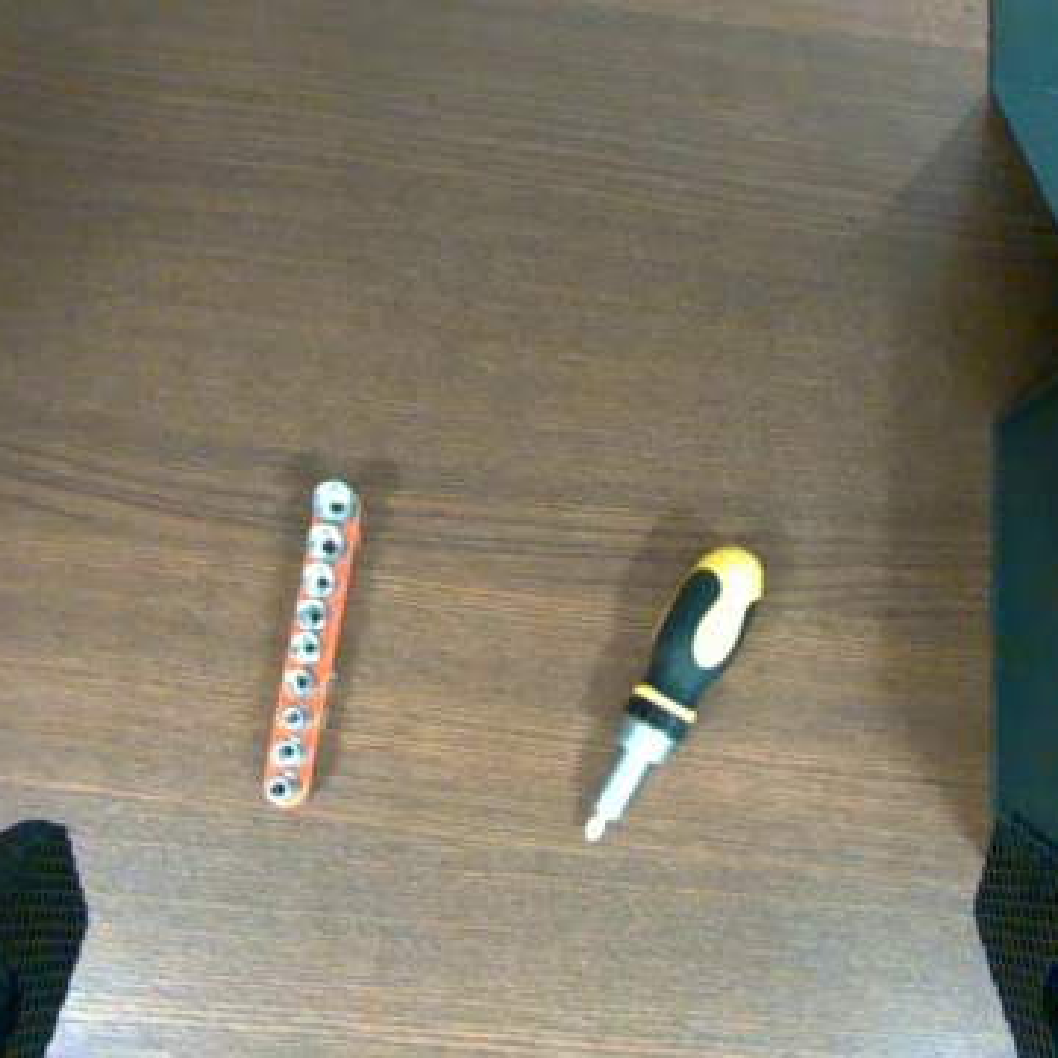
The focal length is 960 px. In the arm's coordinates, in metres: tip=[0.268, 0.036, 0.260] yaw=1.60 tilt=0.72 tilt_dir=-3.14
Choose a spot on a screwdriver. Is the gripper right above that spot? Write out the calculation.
Screwdriver: at (715, 603)
Where the gripper would land: (518, 806)
Error right in the image: about 0.071 m
Error up in the image: about 0.072 m
Image right, in the arm's axes = (cos(yaw), sin(yaw)) = (cos(1.60), sin(1.60)) = (-0.029, 1.000)
Image up, in the arm's axes = (-sin(yaw), cos(yaw)) = (-1.000, -0.029)
Move = error right * image right + error up * image up = 0.071 * (-0.029, 1.000) + 0.072 * (-1.000, -0.029) = (-0.074, 0.069) m
Target = tip + move = (0.268, 0.036) + (-0.074, 0.069) = (0.194, 0.105) m
Length of the move = sqrt((-0.074)^2 + 0.069^2) = 0.101 m
Lined up (within 0.02 m)? 0.101 >= 0.02, so no
